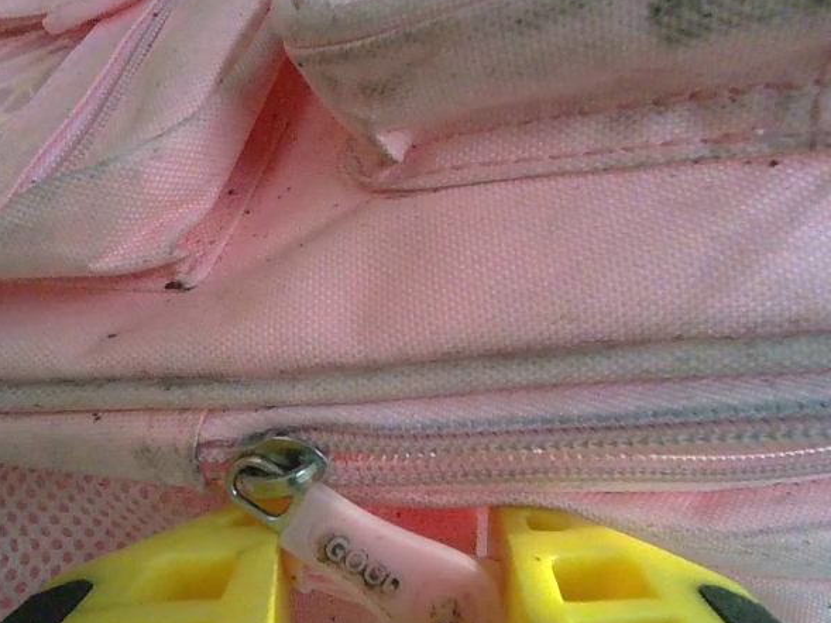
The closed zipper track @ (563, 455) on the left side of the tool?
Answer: no
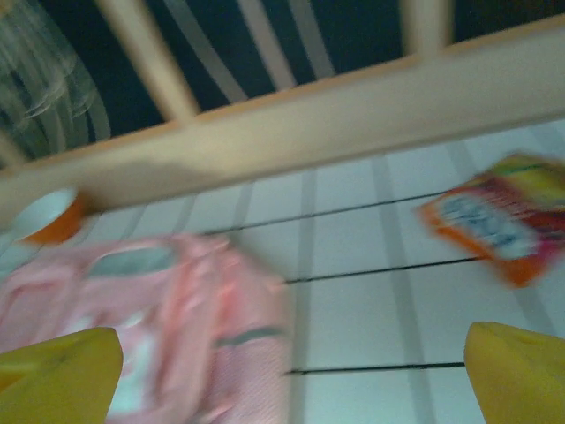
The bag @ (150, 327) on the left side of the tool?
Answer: yes
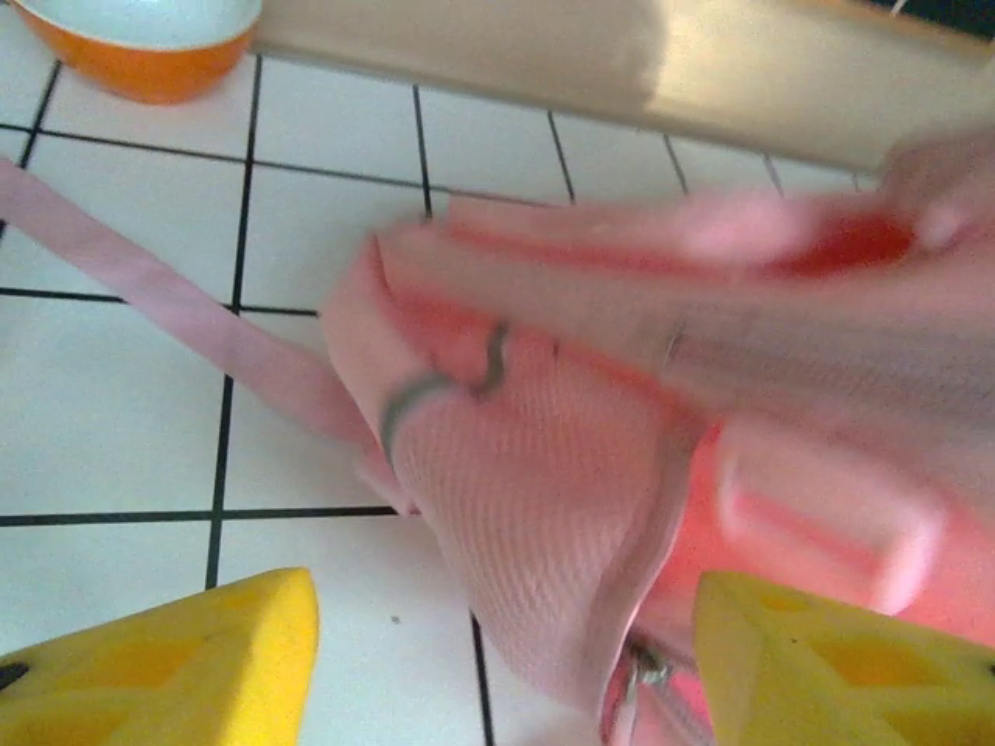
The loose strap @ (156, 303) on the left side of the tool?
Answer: yes
